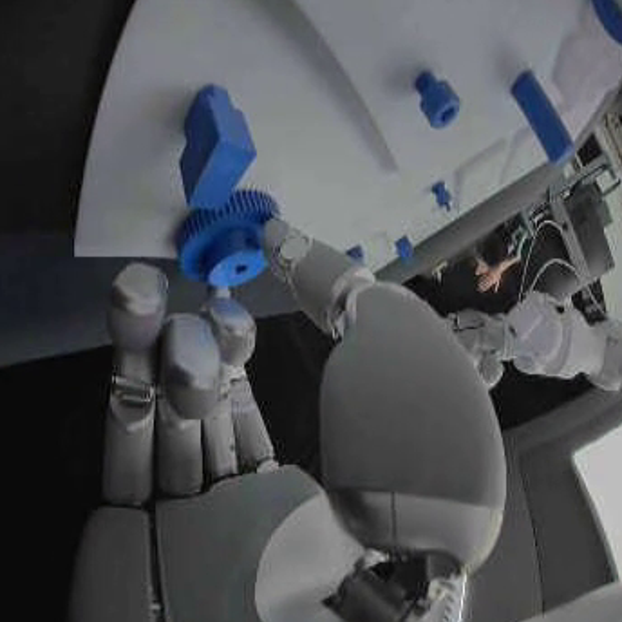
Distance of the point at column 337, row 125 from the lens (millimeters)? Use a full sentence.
From the lens, the point at column 337, row 125 is about 97 millimeters away.

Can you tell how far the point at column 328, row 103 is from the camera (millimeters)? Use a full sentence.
From the viewpoint of this photo, the point at column 328, row 103 is 85 millimeters away.

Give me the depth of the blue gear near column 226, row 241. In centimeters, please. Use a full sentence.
Looking through the camera, the blue gear near column 226, row 241 is about 11.2 centimeters away.

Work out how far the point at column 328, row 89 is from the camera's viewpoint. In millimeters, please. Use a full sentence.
The estimated depth of the point at column 328, row 89 from the camera is 79 millimeters.

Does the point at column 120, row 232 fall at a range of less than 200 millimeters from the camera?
Yes.

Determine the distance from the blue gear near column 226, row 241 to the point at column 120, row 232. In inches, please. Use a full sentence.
The distance of the blue gear near column 226, row 241 from the point at column 120, row 232 is about 2.0 inches.

